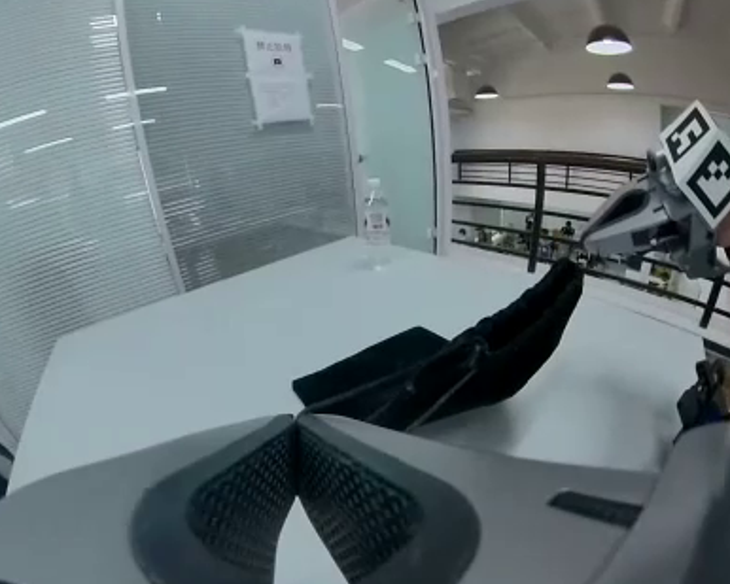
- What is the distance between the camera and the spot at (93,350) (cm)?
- 42.8cm
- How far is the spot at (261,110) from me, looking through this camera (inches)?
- 43.9in
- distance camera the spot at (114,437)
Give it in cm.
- 26.3cm
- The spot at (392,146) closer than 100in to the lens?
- yep
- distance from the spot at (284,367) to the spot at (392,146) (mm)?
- 1952mm
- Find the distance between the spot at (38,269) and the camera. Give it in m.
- 0.641m
